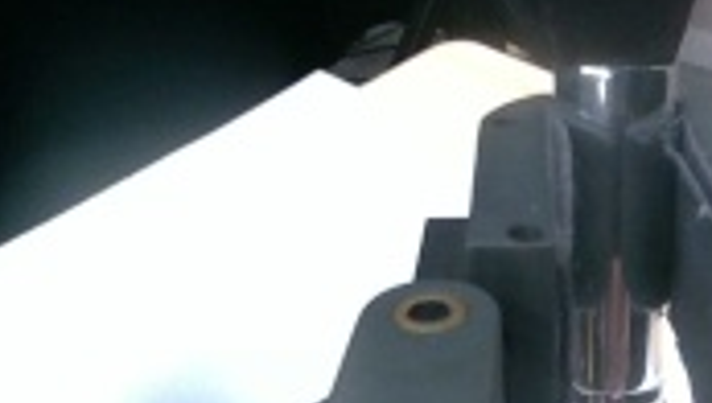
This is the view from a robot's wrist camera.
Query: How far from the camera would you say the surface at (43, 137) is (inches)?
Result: 34.0 in
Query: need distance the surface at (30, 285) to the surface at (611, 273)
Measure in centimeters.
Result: 39.1 cm
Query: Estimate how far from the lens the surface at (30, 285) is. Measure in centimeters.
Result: 44.4 cm
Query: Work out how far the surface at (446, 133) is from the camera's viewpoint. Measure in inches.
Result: 18.1 in
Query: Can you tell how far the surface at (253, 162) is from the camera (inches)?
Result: 19.0 in
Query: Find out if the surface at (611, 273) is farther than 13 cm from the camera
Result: no
